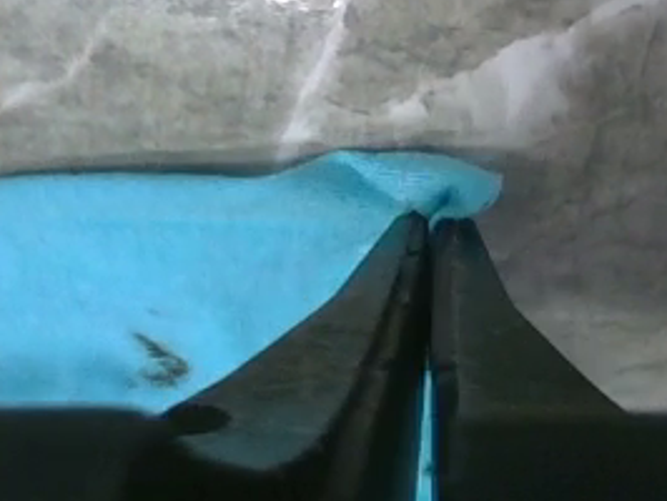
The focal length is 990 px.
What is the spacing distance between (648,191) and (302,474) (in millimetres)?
88

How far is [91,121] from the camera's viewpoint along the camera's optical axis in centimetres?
15.5

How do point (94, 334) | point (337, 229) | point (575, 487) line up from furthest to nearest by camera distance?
point (94, 334)
point (337, 229)
point (575, 487)

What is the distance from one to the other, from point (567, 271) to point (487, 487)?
0.11 m

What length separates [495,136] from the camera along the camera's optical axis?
0.14 metres

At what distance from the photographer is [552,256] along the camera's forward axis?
5.87 inches

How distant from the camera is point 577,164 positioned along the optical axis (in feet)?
0.46

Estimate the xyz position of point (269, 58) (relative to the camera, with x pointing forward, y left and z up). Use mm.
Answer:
(141, 9, 27)

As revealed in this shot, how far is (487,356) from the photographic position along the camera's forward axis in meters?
0.09

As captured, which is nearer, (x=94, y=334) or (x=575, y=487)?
(x=575, y=487)

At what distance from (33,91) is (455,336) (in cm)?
8.7

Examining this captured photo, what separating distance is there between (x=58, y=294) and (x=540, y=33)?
9.4cm

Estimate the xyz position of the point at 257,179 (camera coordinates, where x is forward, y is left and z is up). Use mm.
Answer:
(154, 11, 11)

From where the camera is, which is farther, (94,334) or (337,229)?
(94,334)

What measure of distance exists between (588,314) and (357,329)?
64mm

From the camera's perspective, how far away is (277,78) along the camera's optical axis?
0.14m

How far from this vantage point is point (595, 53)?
129mm

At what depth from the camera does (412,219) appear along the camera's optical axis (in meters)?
0.15

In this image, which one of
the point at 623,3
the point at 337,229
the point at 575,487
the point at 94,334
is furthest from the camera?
the point at 94,334

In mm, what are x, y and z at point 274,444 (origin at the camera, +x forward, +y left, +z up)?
(70, 4, -13)

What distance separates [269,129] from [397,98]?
0.02m

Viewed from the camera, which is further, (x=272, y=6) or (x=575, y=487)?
(x=272, y=6)

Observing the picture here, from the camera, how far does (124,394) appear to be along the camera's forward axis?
187mm
